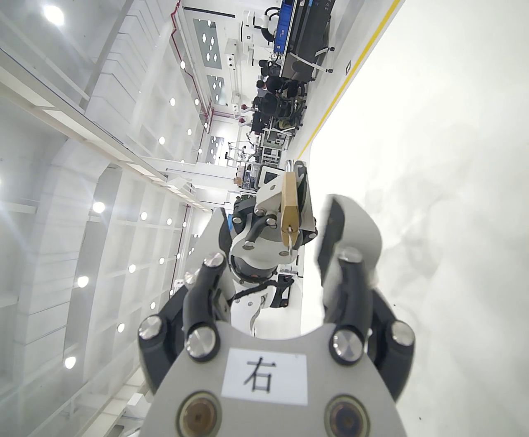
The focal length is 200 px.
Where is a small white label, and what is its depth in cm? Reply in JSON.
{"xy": [256, 375], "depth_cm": 6.1}
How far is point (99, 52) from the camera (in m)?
3.373
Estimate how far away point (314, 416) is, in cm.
5.2
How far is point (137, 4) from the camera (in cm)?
354.9
